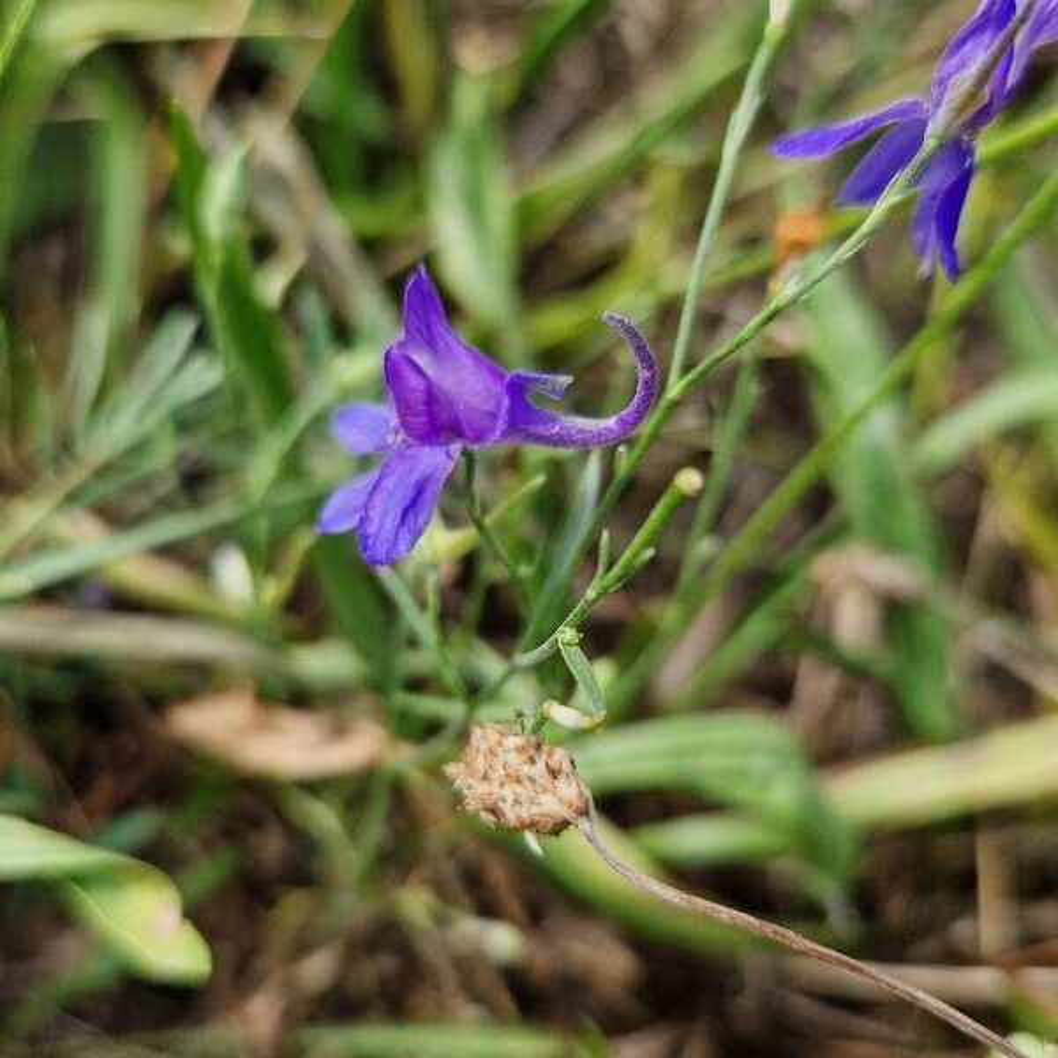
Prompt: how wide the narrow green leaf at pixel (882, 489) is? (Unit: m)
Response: about 0.008 m

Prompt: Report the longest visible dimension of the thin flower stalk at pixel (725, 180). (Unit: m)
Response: about 0.030 m

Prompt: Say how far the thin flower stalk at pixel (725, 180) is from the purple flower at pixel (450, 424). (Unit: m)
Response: about 0.027 m

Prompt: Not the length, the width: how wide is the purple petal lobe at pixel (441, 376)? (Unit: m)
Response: about 0.007 m

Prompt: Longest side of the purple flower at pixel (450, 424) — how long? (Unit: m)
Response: about 0.027 m

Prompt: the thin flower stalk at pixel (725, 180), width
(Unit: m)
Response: about 0.001 m

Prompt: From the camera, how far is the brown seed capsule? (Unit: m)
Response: about 0.144 m

